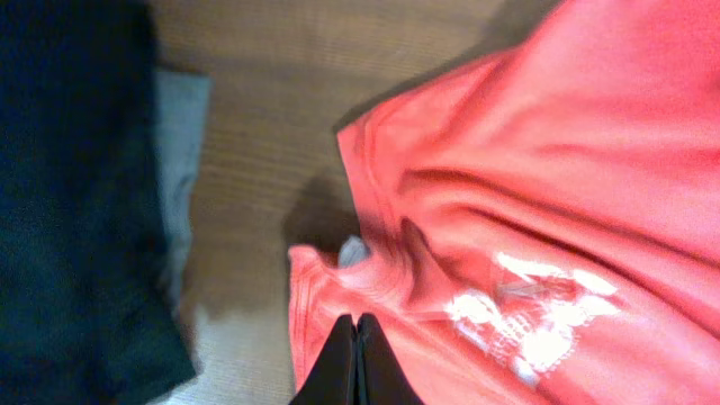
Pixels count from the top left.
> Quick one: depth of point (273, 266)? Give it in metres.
approx. 0.252 m
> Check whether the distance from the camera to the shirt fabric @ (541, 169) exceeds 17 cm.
yes
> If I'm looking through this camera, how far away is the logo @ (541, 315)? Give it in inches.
approx. 9.4 in
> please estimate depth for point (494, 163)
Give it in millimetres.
approx. 238 mm
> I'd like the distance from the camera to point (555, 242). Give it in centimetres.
approx. 23.9 cm
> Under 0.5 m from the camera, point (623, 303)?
yes
